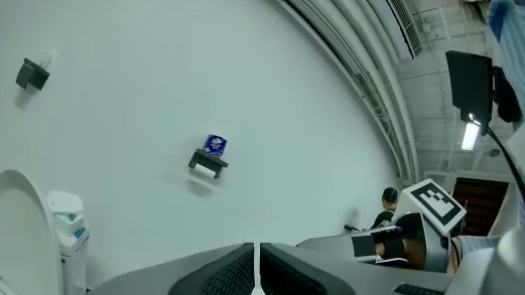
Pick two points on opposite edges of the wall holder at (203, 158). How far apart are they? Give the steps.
True size ~ 15.7 cm
Edges: (193, 157), (220, 170)
Apparent size = sqrt((220 - 193)**2 + (170 - 157)**2) = 30 px
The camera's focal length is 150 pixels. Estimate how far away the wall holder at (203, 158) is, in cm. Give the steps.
Depth = focal length * true size / apparent size = 150 * 15.7 / 30 = 78.5 cm
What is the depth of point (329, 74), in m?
1.26
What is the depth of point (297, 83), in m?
1.06
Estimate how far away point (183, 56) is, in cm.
66.6
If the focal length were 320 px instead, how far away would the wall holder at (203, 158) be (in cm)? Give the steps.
Depth = focal length * true size / apparent size = 320 * 15.7 / 30 = 167.5 cm
